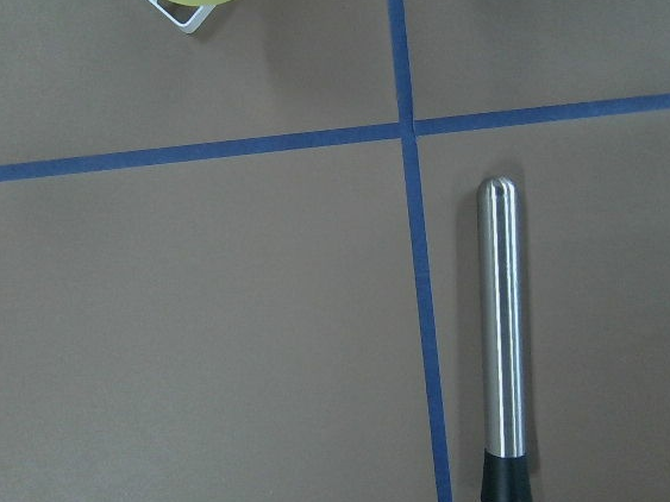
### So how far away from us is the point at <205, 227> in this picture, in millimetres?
about 348 millimetres

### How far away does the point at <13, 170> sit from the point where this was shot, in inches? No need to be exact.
about 14 inches

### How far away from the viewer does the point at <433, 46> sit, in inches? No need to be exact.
about 13 inches

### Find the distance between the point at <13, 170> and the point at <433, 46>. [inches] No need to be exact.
about 11 inches

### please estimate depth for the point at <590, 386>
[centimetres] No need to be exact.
about 36 centimetres

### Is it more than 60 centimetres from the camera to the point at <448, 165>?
nope

